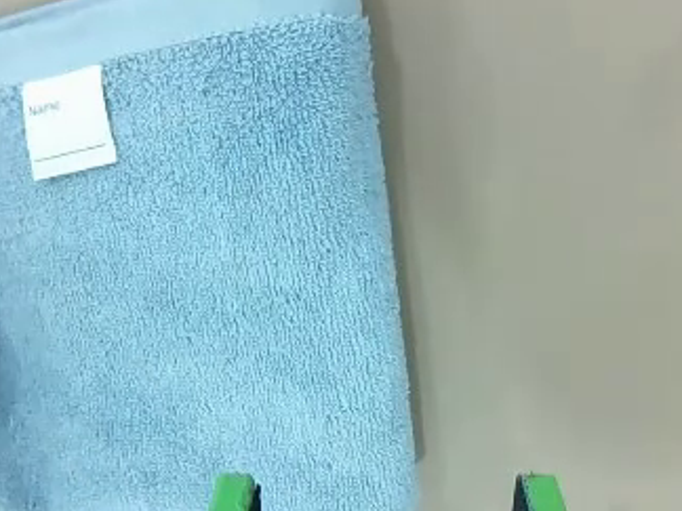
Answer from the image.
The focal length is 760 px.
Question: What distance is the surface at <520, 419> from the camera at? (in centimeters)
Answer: 24.3 cm.

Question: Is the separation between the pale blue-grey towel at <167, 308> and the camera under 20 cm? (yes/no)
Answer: No.

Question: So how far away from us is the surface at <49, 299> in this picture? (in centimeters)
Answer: 24.8 cm.

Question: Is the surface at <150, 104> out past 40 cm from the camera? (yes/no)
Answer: No.

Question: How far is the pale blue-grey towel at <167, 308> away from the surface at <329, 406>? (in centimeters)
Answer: 6.1 cm.

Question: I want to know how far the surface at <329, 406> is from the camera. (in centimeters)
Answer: 23.2 cm.

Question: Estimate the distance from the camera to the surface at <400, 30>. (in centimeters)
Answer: 22.1 cm.

